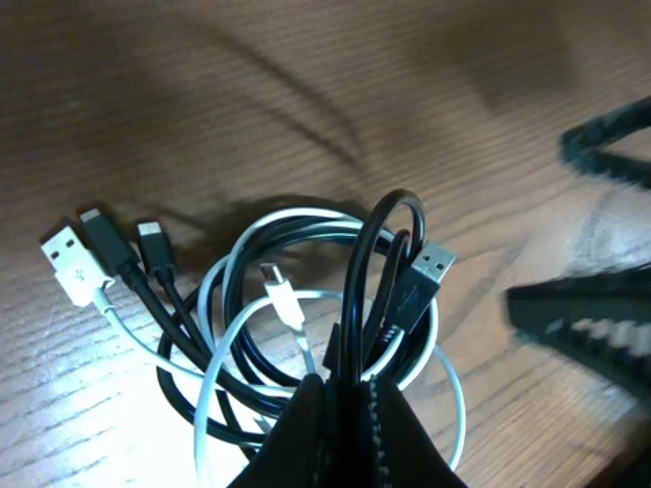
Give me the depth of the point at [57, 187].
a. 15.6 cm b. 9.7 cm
a

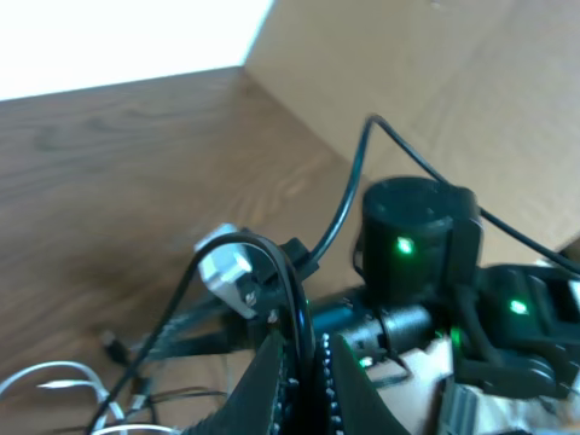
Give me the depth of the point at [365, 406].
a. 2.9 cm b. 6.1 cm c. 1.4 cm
b

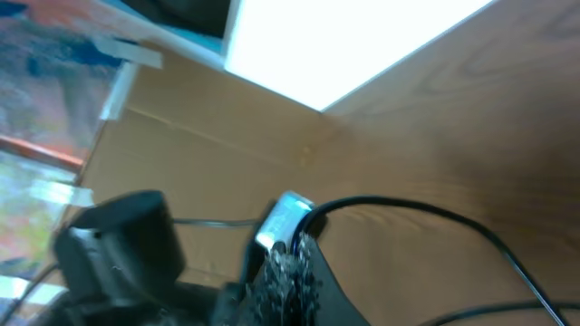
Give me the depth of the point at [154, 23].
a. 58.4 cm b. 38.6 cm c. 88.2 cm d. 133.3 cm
c

